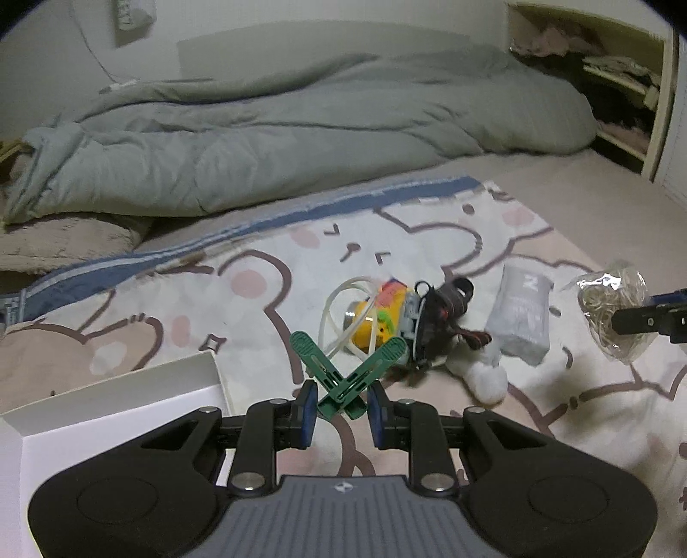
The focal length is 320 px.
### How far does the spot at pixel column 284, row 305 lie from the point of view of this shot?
~0.373 m

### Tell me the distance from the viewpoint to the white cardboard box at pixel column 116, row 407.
~0.269 m

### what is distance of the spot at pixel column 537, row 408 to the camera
~0.265 m

